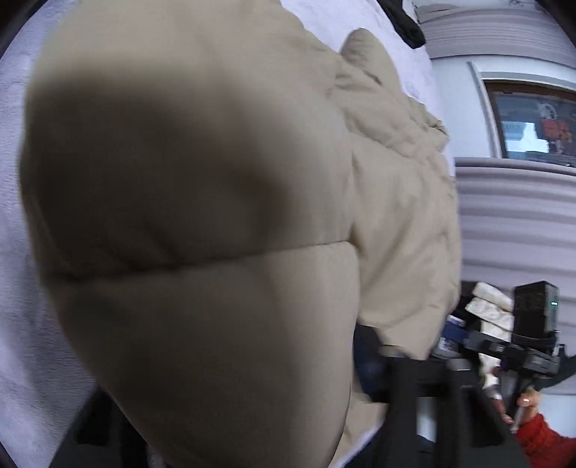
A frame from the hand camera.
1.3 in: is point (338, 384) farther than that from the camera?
Yes.

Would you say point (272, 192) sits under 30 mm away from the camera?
No.

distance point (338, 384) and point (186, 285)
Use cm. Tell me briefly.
The distance from point (338, 384) to point (186, 285) is 6.1 cm.

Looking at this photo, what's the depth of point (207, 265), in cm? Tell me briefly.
Seen from the camera, point (207, 265) lies at a depth of 5.4 cm.

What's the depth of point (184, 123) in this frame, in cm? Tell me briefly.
Looking through the camera, point (184, 123) is about 4.4 cm away.

